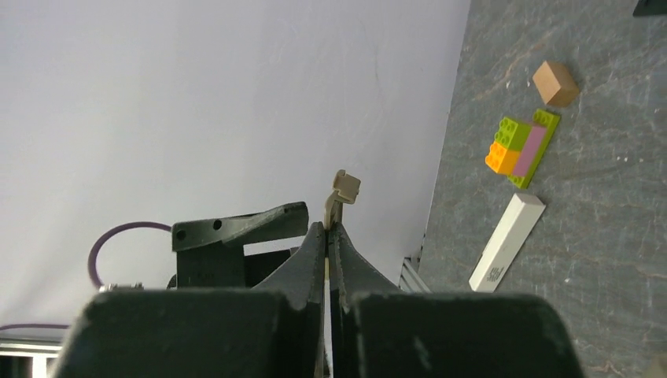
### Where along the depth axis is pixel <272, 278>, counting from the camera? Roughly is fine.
Somewhere near 9 centimeters.

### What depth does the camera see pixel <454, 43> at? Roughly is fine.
73 centimeters or so.

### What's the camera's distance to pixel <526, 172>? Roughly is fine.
Its depth is about 42 centimeters.

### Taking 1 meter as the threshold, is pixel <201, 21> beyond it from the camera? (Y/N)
N.

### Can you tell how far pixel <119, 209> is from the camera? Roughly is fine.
It's about 73 centimeters away.

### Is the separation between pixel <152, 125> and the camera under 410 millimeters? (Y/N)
N.

